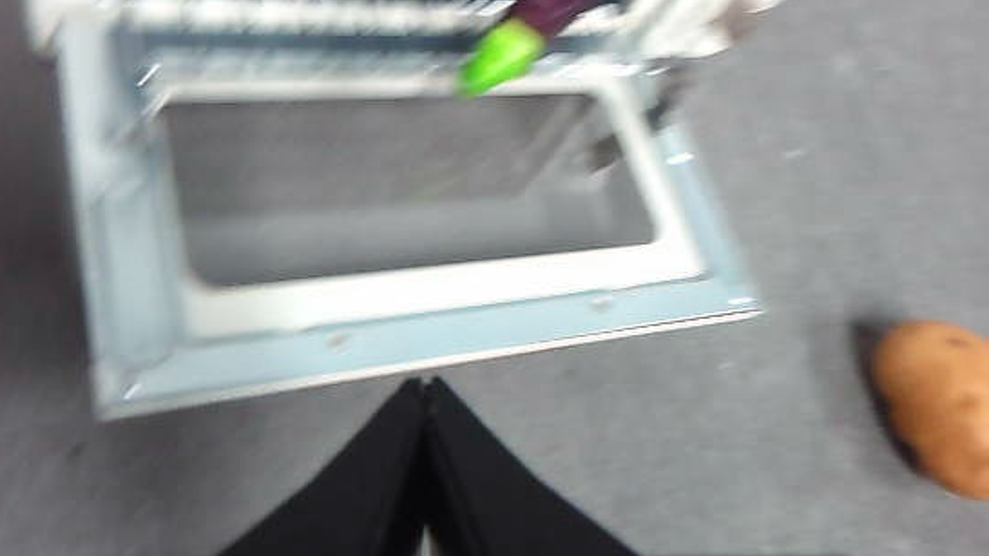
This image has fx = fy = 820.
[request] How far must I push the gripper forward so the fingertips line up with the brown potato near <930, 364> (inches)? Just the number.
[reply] 10.5
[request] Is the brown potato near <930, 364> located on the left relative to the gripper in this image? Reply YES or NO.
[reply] NO.
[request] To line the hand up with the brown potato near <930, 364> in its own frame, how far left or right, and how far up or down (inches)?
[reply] 10.1 to the right; 5.3 down
